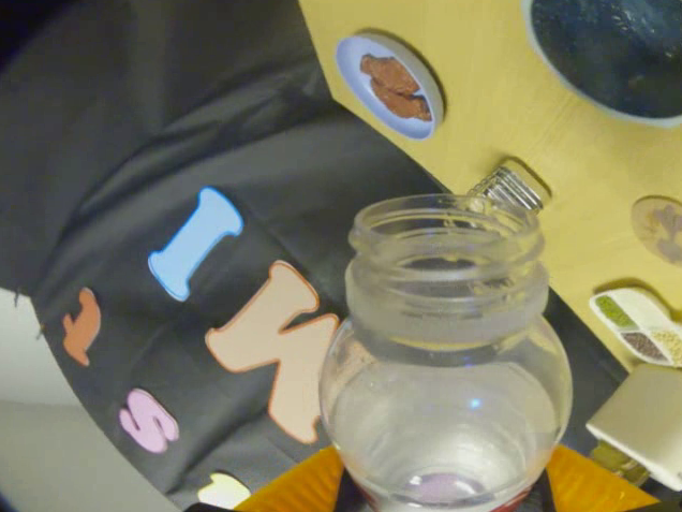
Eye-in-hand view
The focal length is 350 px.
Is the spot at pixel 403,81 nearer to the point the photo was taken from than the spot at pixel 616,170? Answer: No.
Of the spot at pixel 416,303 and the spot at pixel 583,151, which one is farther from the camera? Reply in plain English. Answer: When the spot at pixel 583,151 and the spot at pixel 416,303 are compared by camera distance, the farther is the spot at pixel 583,151.
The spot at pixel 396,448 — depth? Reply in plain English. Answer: In this image, the depth of the spot at pixel 396,448 is roughly 7.0 cm.
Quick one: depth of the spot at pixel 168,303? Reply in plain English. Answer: From where the picture was taken, the spot at pixel 168,303 is about 83.8 cm away.
